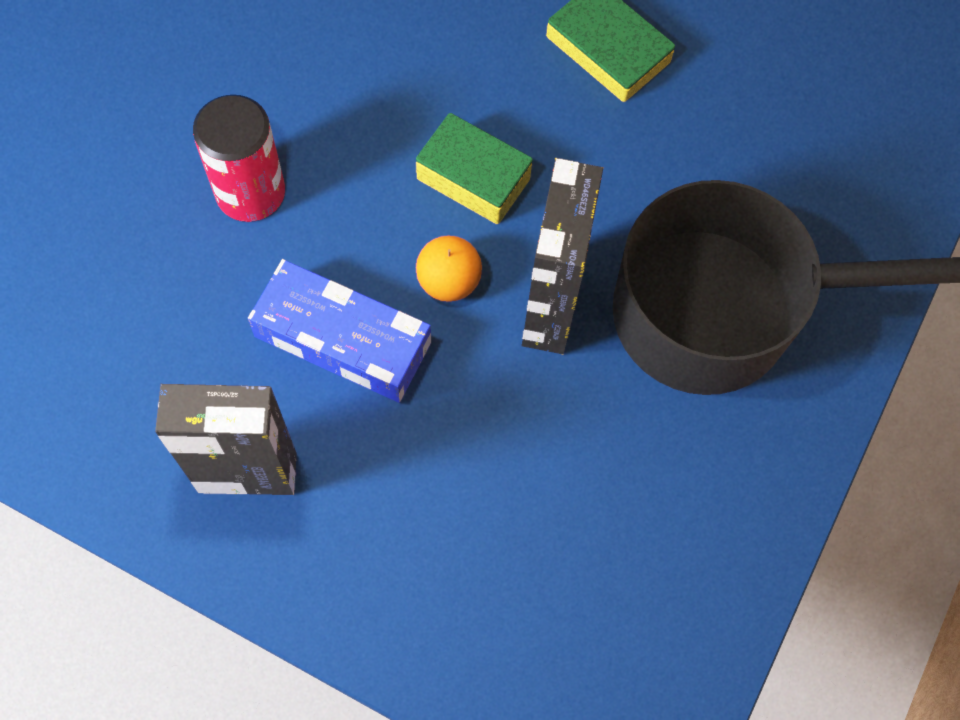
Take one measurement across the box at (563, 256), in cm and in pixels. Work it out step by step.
True size ~ 3.9 cm
Edge pixels: (536, 251), (585, 261)
Apparent size = sqrt((585 - 536)**2 + (261 - 251)**2) = 50 px
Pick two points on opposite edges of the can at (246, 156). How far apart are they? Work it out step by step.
True size ~ 6.3 cm
Edge pixels: (204, 167), (275, 149)
Apparent size = sqrt((275 - 204)**2 + (167 - 149)**2) = 73 px
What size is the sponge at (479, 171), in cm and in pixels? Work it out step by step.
True size ~ 9.8 cm
Edge pixels: (428, 142), (519, 194)
Apparent size = sqrt((519 - 428)**2 + (194 - 142)**2) = 105 px
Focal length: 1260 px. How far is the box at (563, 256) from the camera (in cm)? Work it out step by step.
Distance = focal length * true size / apparent size = 1260 * 3.9 / 50 = 98.3 cm
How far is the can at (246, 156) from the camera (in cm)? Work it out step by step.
Distance = focal length * true size / apparent size = 1260 * 6.3 / 73 = 108.7 cm
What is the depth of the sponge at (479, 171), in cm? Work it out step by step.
Distance = focal length * true size / apparent size = 1260 * 9.8 / 105 = 117.6 cm
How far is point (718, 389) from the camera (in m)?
1.128
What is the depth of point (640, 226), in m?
1.116
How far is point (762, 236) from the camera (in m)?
1.161
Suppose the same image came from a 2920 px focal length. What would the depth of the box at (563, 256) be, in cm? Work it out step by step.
Distance = focal length * true size / apparent size = 2920 * 3.9 / 50 = 227.8 cm
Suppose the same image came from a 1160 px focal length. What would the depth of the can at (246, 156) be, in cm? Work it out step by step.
Distance = focal length * true size / apparent size = 1160 * 6.3 / 73 = 100.1 cm
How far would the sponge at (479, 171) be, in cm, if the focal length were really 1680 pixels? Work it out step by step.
Distance = focal length * true size / apparent size = 1680 * 9.8 / 105 = 156.8 cm
